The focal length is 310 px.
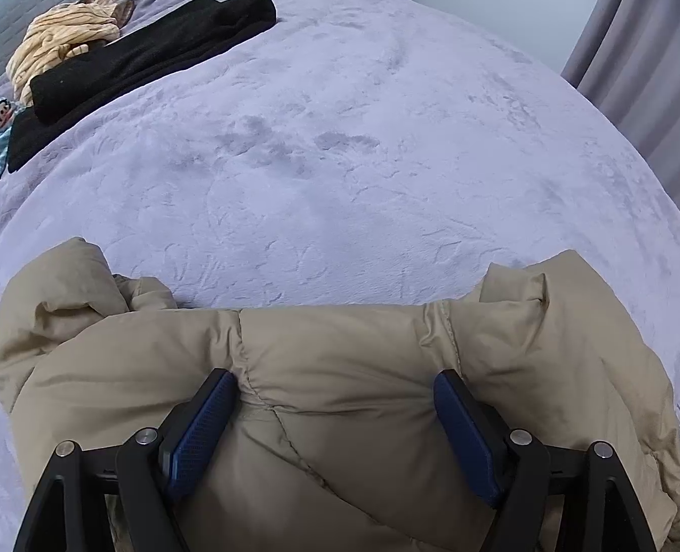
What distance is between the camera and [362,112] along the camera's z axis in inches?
10.05

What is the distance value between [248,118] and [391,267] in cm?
19.7

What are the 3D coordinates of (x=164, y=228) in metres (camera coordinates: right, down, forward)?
(-0.131, -0.037, 0.206)

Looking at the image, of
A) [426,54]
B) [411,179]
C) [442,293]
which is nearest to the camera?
[442,293]

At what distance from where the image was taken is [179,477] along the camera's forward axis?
0.059 m

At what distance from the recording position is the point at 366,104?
0.863 ft

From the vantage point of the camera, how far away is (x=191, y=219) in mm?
209

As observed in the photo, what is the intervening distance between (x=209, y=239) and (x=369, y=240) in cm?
10.8

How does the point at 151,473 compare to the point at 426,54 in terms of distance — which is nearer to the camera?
the point at 151,473

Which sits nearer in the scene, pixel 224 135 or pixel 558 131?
pixel 224 135

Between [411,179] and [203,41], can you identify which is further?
[203,41]

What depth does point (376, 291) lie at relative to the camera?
18.0 cm

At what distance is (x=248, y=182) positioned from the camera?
0.223 metres

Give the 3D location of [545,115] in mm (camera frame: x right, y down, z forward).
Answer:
(261, -208, 294)

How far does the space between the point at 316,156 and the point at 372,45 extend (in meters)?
0.260

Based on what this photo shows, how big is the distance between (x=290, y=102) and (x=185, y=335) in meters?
0.241

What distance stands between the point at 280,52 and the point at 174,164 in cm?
23.1

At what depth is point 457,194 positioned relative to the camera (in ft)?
0.708

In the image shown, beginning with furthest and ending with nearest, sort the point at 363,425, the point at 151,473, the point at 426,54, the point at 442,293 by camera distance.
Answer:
the point at 426,54, the point at 442,293, the point at 363,425, the point at 151,473

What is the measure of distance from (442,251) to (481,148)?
13.0 cm

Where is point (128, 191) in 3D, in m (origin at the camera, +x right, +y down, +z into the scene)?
(-0.186, -0.077, 0.223)

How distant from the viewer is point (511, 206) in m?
0.217

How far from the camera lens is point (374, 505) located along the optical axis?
90 millimetres
